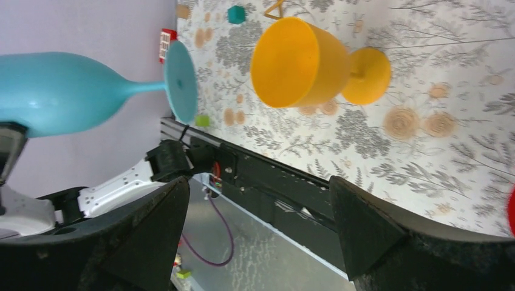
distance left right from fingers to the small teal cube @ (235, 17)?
4.7 centimetres to the left

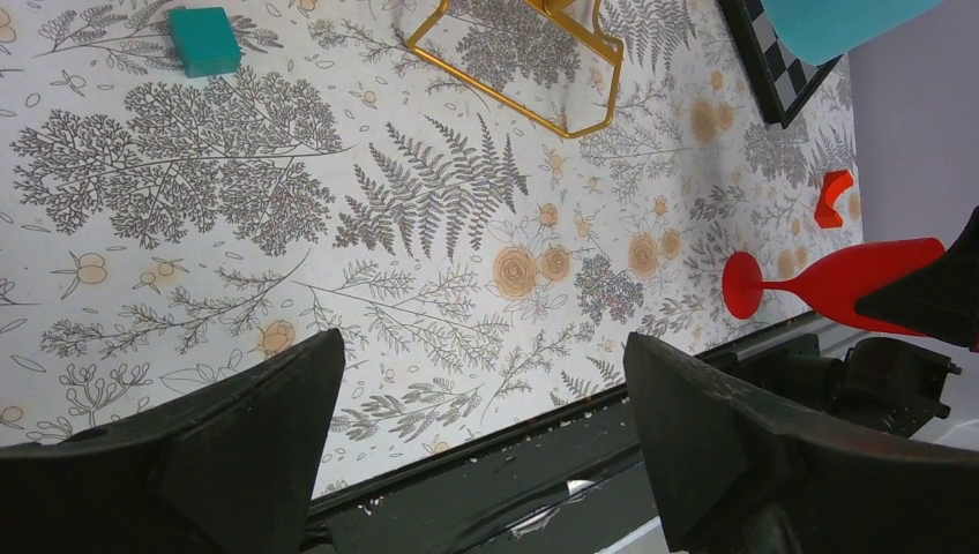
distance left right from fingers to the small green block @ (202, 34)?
14.3 centimetres to the left

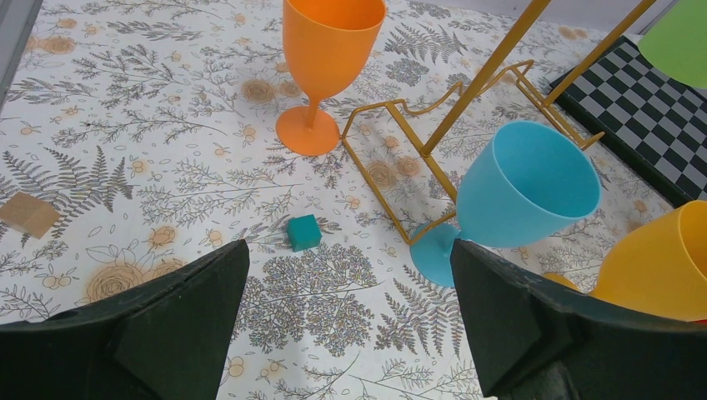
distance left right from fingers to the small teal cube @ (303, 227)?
4.7 centimetres to the left

